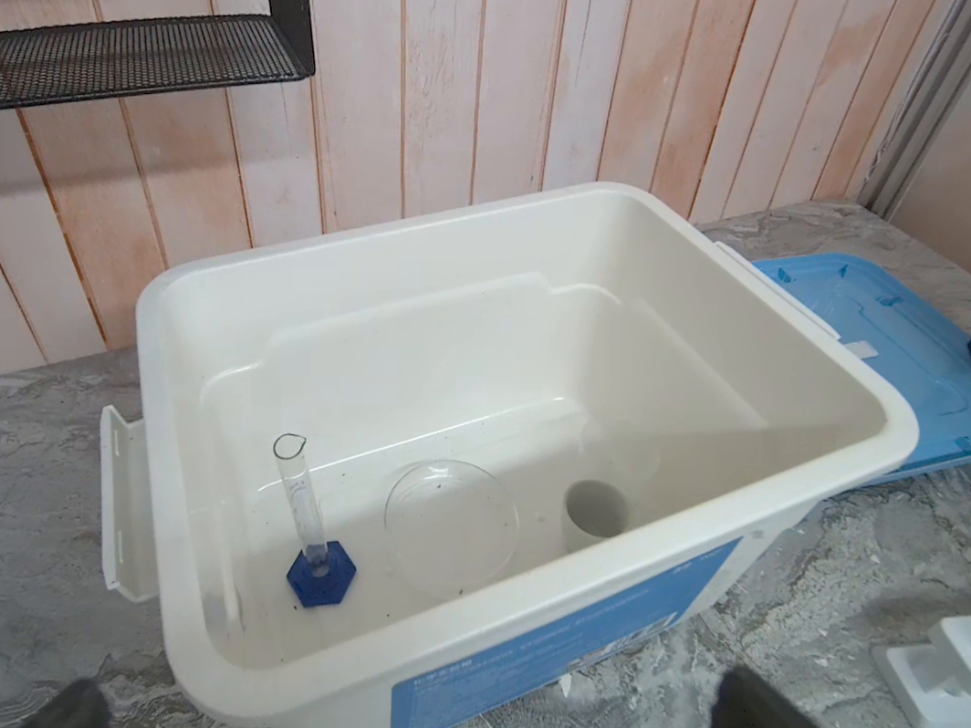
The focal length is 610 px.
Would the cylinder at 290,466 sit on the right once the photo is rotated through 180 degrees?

Yes

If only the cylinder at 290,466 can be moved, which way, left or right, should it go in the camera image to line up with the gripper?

Right

